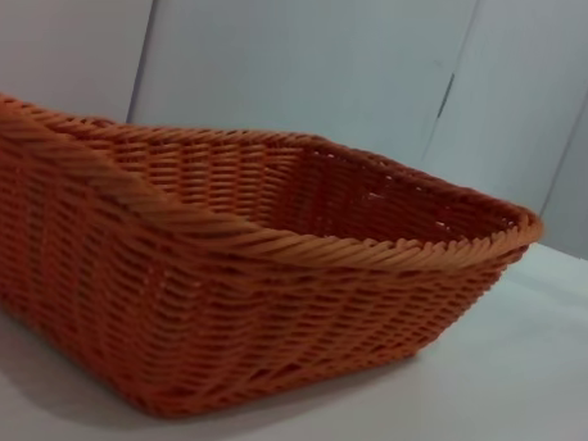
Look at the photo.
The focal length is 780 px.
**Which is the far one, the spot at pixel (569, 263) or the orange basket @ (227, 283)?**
the spot at pixel (569, 263)

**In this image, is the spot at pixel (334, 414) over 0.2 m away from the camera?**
yes

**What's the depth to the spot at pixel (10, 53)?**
around 44.9 cm

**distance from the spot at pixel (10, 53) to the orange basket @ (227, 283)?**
around 23.8 cm

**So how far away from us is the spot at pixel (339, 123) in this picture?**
around 72.3 cm

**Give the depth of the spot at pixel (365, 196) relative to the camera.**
around 57.1 cm

